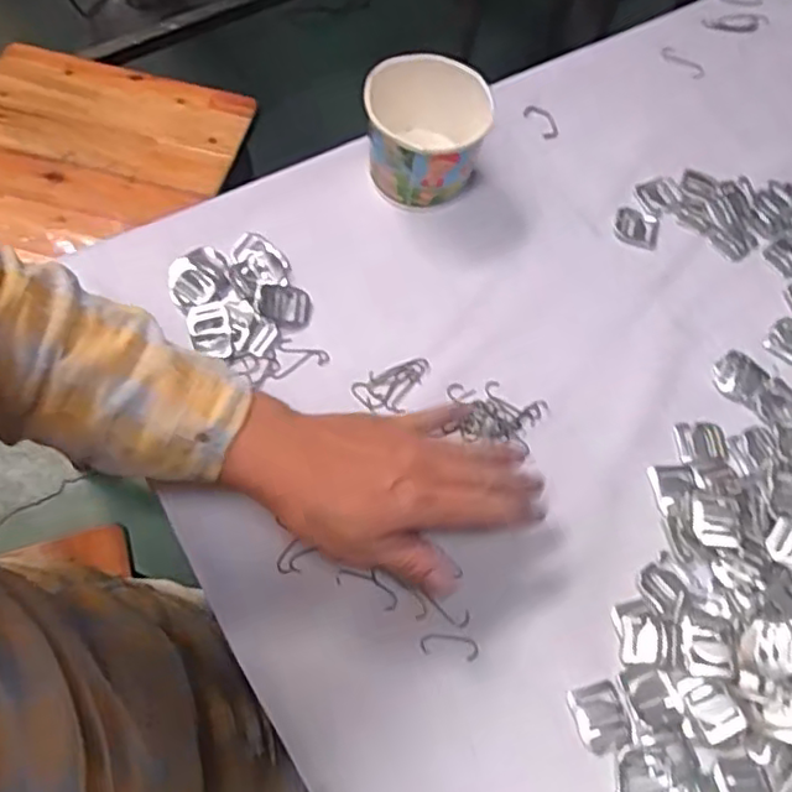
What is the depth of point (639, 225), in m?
0.572
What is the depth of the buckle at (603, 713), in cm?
41.9
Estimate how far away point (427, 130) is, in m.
0.507
